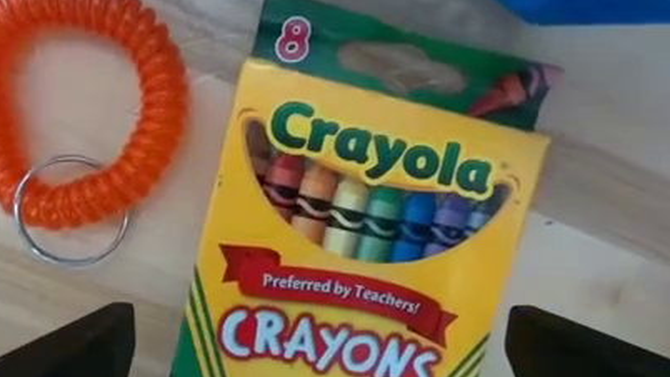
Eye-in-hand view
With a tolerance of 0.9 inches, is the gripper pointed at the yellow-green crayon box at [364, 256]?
Yes.
